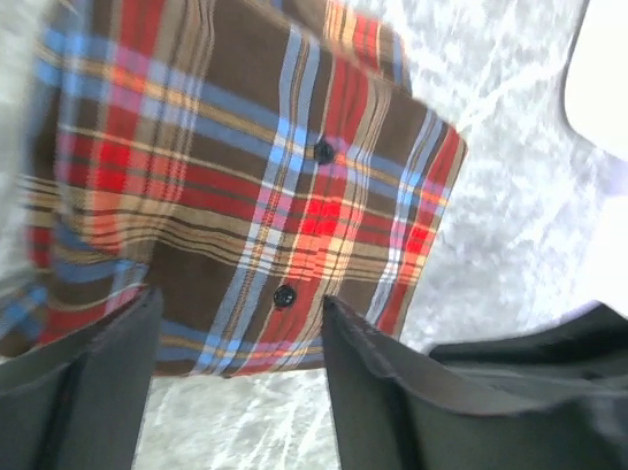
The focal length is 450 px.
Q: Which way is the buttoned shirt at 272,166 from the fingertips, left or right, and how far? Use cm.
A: Right by 1.2 cm.
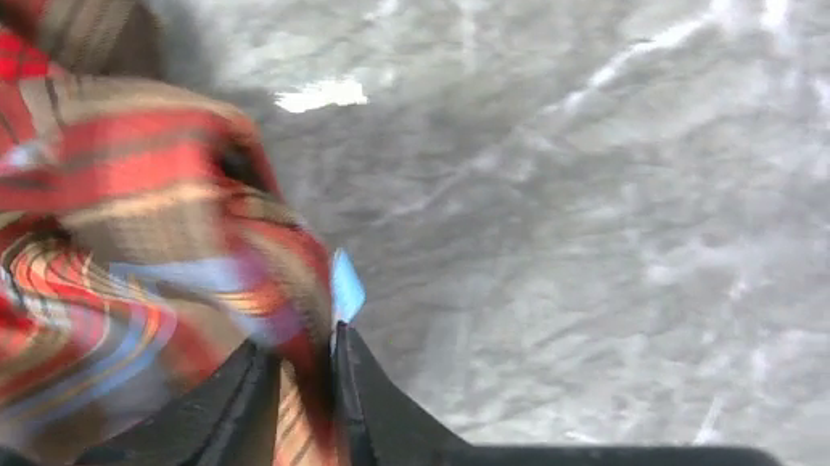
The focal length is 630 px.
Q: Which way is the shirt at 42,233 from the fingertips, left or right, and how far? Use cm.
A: Left by 8.9 cm.
